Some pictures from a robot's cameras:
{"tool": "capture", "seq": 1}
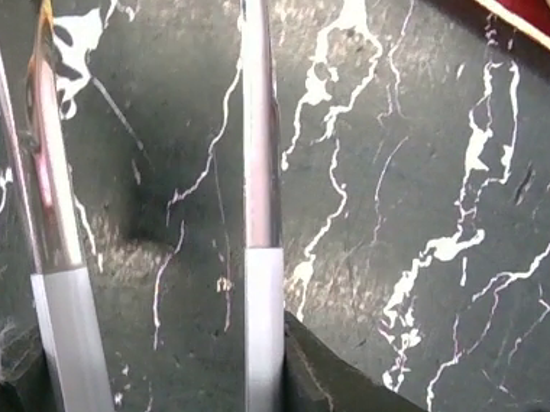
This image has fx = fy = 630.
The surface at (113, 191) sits 23.6cm from the camera.
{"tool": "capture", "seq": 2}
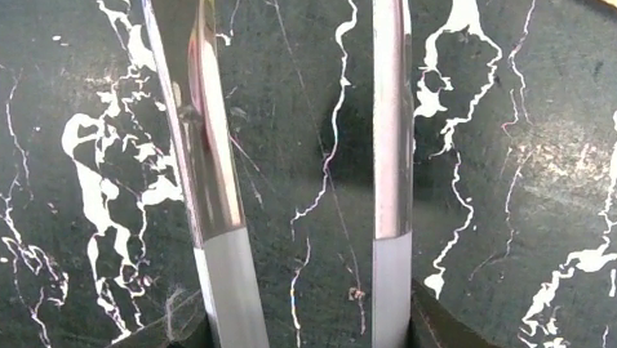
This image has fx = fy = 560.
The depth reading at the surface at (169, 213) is 22.9cm.
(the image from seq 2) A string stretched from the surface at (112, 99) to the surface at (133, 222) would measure 5.1cm.
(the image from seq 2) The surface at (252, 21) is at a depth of 19.3cm.
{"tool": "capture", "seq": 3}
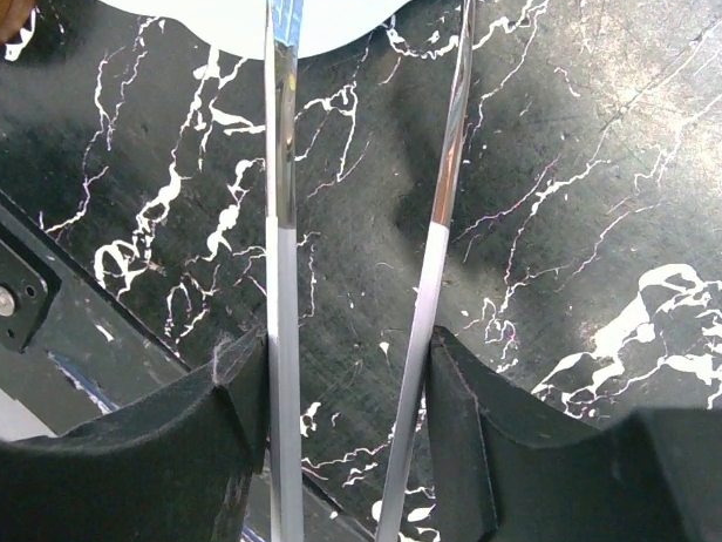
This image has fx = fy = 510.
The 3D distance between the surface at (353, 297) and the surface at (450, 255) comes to 5.1cm.
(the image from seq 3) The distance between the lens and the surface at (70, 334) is 31.6cm.
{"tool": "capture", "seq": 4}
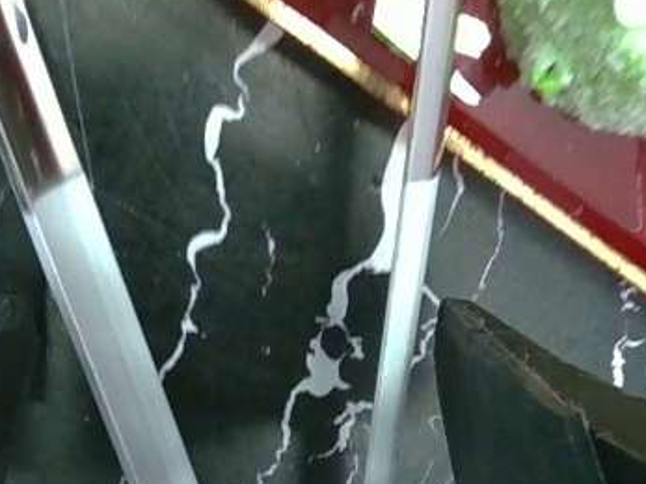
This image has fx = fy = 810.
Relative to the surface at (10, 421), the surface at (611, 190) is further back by 2.8cm.
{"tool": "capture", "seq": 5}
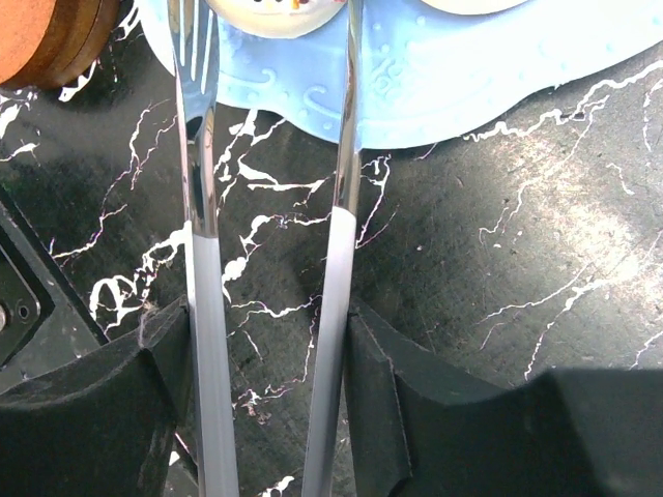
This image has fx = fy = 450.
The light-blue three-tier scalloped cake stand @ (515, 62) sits 16.2cm from the camera.
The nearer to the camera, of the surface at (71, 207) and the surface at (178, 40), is the surface at (178, 40).
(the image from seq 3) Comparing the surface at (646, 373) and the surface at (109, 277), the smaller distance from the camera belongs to the surface at (646, 373).
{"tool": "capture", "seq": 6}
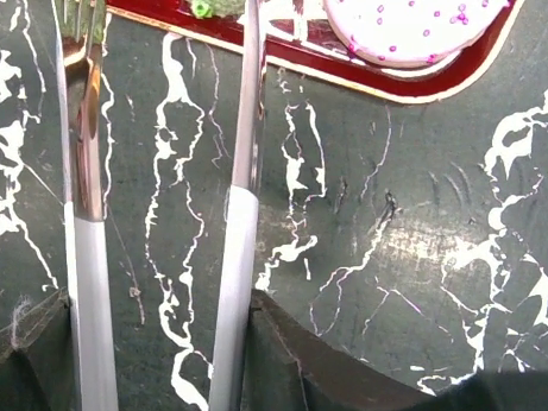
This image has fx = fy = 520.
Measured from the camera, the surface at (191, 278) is 27.2cm away.
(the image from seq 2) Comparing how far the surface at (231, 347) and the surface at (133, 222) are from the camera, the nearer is the surface at (231, 347).
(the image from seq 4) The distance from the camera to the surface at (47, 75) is 14.2cm.
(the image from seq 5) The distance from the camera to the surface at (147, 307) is 23.3cm.
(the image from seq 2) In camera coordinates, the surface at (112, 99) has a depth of 21.7cm.
